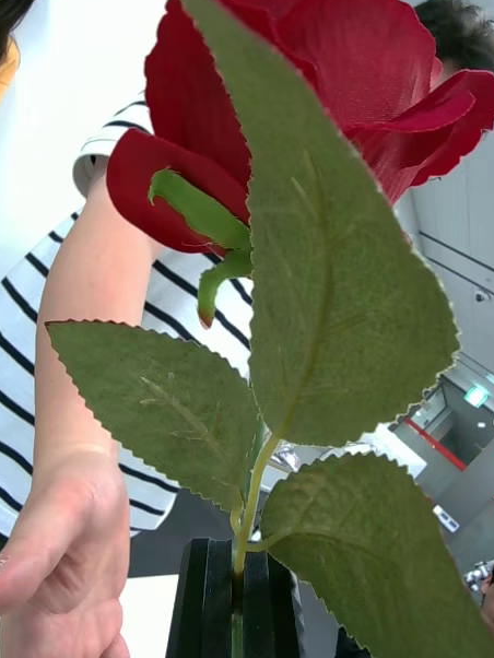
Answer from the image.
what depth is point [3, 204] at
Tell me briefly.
Looks like 154 cm.
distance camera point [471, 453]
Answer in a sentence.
That's 496 cm.
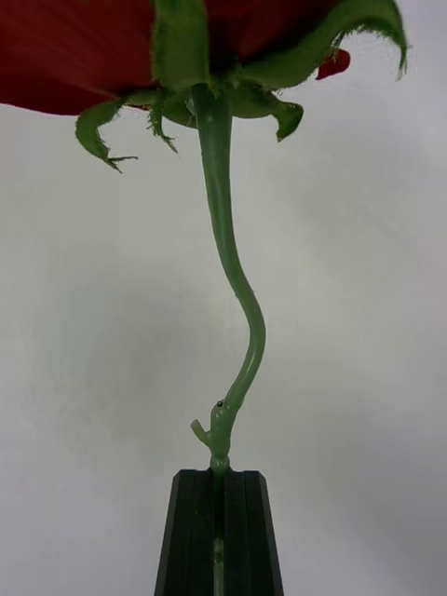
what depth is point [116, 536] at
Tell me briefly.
Looks like 20 cm.
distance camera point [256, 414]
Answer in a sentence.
That's 21 cm.
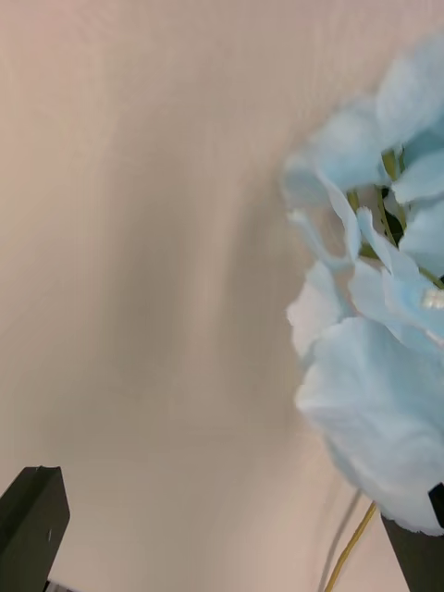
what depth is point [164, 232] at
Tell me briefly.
Looks like 18 cm.
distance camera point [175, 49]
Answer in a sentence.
That's 16 cm.
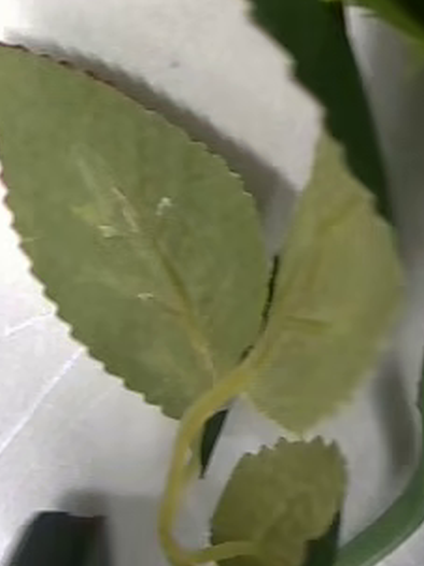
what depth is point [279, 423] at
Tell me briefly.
Looks like 10 cm.
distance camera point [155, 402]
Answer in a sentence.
That's 10 cm.
